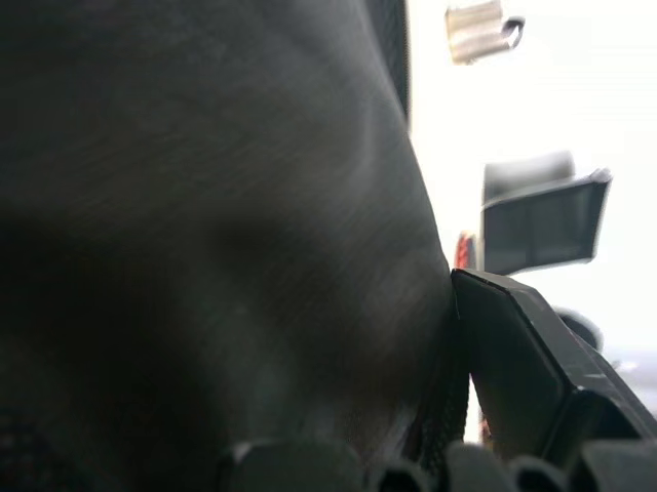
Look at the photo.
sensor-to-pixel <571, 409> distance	59 mm
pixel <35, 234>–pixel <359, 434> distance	63 mm
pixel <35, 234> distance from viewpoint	60 mm
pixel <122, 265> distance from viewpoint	67 mm
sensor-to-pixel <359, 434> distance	75 mm
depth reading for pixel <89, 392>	59 mm
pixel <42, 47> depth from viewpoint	67 mm
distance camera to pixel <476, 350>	79 mm
